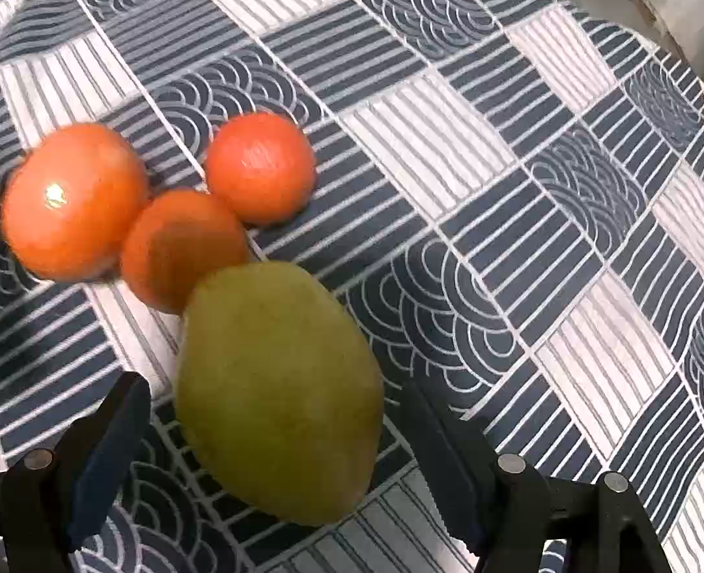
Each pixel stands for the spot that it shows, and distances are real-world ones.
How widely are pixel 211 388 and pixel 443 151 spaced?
16.3 centimetres

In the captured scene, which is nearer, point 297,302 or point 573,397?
point 297,302

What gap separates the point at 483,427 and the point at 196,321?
12.0 centimetres

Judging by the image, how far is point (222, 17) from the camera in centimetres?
19.5

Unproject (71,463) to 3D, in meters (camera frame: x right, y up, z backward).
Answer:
(-0.055, -0.038, -0.062)

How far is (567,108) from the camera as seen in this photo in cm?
21.5

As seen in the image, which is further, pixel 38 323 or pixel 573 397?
pixel 573 397

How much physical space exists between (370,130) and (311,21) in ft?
0.280

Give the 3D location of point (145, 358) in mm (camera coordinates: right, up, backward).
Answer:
(-80, -29, -141)

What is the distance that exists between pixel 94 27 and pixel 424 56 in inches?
8.23

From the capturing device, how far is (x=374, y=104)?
0.645ft

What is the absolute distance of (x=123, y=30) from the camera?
181mm

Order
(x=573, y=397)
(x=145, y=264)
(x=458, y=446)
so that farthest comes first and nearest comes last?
(x=573, y=397) > (x=145, y=264) > (x=458, y=446)

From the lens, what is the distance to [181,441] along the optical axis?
0.427 feet

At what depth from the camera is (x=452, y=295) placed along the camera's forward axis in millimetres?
173

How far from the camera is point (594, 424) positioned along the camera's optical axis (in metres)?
0.162

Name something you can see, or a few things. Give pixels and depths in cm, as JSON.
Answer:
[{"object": "patterned tablecloth", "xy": [454, 148], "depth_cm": 19.7}, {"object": "yellow-green mango", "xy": [278, 396], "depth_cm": 8.9}]

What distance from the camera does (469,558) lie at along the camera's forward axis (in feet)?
0.415
